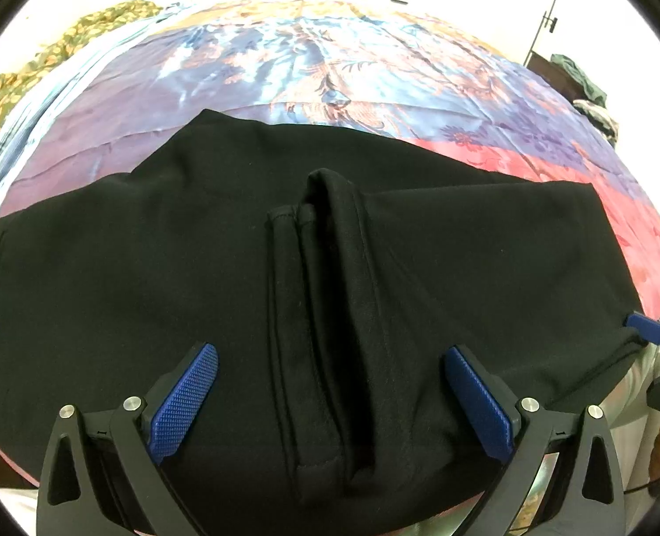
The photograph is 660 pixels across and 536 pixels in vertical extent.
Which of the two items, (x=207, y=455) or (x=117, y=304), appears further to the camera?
(x=117, y=304)

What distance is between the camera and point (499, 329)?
0.12 m

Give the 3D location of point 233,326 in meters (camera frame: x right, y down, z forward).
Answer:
(-0.041, 0.025, 0.109)

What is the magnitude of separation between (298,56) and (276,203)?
1.052 ft

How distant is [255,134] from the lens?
16.3 cm

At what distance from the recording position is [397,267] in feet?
0.41

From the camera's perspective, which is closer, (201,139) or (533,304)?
(533,304)

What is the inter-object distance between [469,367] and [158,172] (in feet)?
0.68

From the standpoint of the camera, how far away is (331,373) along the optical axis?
97 millimetres

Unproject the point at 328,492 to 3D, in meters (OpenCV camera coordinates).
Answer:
(0.000, 0.080, 0.073)

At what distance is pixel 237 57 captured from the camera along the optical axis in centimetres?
30.4

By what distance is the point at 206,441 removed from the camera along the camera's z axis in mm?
80

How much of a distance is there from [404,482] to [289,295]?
88 mm

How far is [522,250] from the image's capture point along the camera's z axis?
0.458 ft

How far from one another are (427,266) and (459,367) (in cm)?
5.3

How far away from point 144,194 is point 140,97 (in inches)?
9.76

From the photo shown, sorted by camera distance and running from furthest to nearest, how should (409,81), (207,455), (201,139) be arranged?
(409,81)
(201,139)
(207,455)

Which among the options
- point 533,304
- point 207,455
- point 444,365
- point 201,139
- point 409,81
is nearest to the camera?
point 207,455

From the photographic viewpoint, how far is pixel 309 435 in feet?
0.28

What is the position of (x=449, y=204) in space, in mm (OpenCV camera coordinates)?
(69, -37, 144)

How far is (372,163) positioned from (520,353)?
5.50 inches

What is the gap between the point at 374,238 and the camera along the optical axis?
0.13 m

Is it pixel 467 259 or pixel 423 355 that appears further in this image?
pixel 467 259
